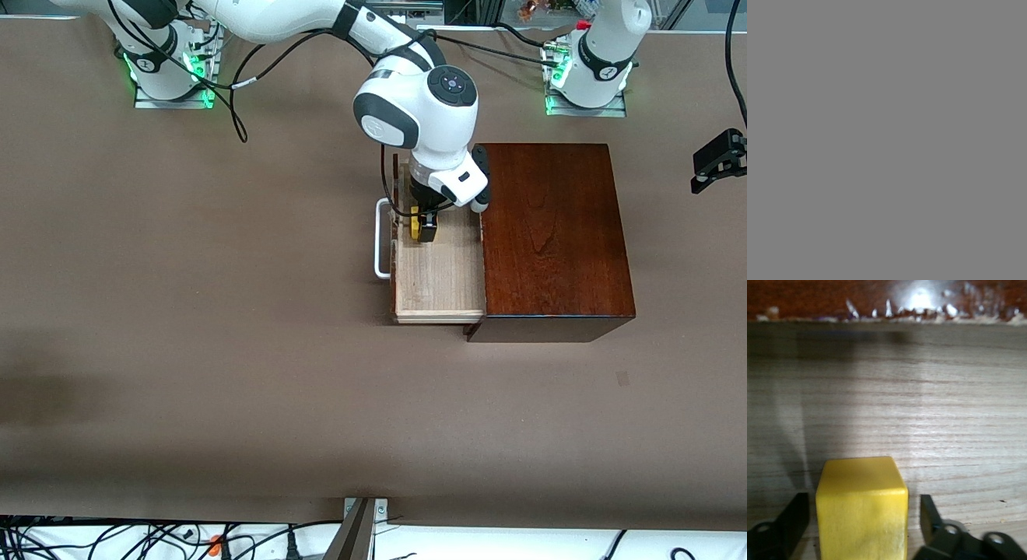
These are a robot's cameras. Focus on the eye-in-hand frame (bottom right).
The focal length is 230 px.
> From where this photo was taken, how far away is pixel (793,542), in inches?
about 4.9 inches
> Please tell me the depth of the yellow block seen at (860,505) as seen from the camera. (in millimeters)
about 114 millimeters
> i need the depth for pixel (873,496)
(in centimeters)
about 11.5 centimeters
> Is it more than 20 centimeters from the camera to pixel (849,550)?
no
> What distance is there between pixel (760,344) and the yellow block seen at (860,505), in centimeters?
about 11.3 centimeters
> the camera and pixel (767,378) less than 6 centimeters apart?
no
